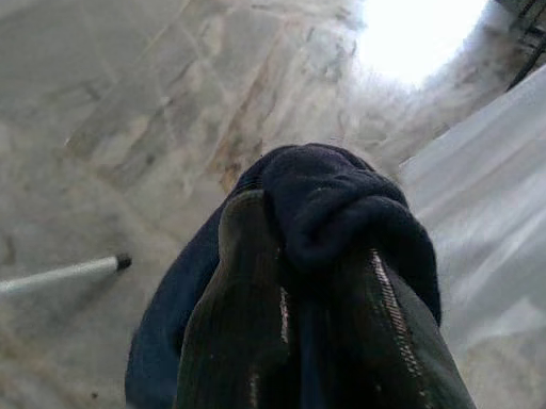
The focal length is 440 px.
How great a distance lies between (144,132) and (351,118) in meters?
0.51

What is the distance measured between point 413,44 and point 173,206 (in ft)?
3.01

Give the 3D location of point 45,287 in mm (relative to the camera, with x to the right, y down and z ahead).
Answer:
(-400, 145, 753)

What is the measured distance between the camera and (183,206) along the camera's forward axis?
88.2cm

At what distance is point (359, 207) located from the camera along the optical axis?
0.227 feet

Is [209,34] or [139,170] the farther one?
[209,34]

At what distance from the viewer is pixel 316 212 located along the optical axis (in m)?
0.07

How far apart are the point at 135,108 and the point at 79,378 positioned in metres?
0.59

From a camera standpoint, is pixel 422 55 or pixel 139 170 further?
pixel 422 55

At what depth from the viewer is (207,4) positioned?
1261mm

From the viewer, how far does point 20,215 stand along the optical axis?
2.689 feet

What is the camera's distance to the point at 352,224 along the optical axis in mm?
67

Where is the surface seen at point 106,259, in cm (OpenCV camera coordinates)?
(-29.4, 9.7, 75.9)

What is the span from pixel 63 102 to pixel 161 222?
389 mm

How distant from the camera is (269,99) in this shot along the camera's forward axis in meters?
1.08

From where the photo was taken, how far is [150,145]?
94.7cm

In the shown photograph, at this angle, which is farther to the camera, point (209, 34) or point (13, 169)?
point (209, 34)

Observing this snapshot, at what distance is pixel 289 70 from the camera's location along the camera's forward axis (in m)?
1.16

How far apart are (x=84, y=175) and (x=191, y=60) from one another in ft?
1.42

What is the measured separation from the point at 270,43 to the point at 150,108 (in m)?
0.41

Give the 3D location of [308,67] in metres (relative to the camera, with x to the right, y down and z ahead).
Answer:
(0.098, -0.377, 1.177)
